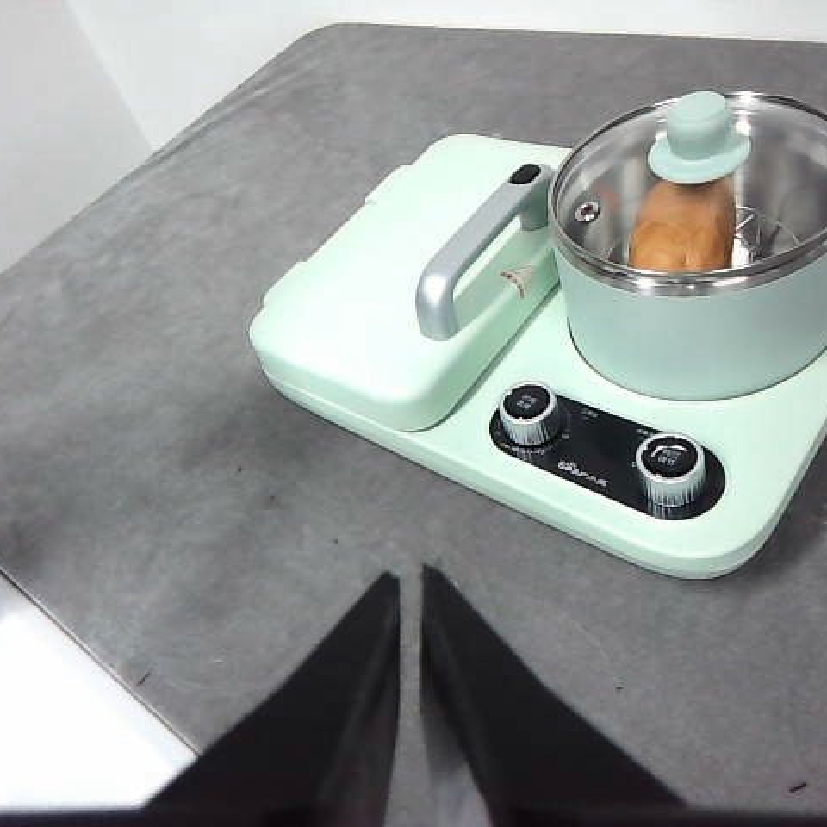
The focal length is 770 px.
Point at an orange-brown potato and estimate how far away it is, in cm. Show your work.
Pixel: (686, 219)
Edges: (634, 228), (732, 223)
Span in pixels = √((732 - 634)² + (228 - 223)²) = 98 px
Physical span ≈ 4.9 cm
Depth = focal length · physical span / span in pixels = 770 · 4.9 / 98 = 38.5 cm
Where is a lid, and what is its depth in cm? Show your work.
Pixel: (793, 159)
Edges: (707, 92), (707, 293)
Span in pixels = 293 - 92 = 201 px
Physical span ≈ 9.9 cm
Depth = focal length · physical span / span in pixels = 770 · 9.9 / 201 = 37.9 cm
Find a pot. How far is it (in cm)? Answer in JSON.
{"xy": [712, 335], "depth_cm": 39.0}
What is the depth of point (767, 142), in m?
0.423
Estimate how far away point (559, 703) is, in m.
0.081
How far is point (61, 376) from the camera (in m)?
0.717
